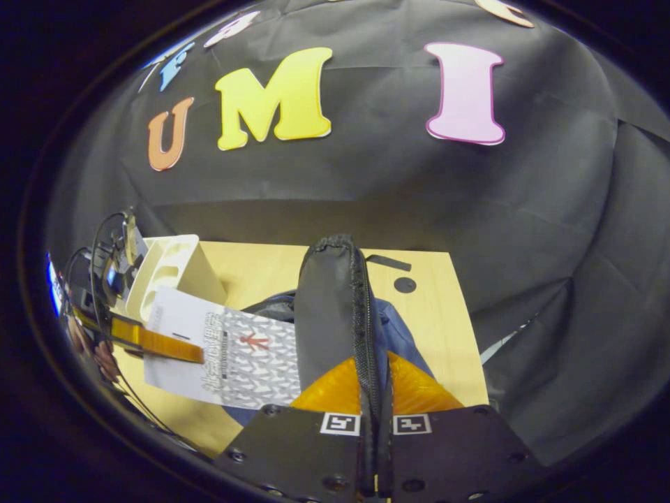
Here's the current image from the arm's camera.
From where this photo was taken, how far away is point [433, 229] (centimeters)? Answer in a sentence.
In this image, the depth of point [433, 229] is roughly 57.1 cm.
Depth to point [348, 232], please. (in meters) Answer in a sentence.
The range from the camera to point [348, 232] is 0.646 m.
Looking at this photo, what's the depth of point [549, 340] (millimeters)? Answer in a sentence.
From the lens, point [549, 340] is about 453 mm away.
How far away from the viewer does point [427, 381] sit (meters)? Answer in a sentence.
The range from the camera to point [427, 381] is 0.089 m.
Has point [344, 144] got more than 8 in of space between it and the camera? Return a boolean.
True
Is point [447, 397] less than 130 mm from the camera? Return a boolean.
True
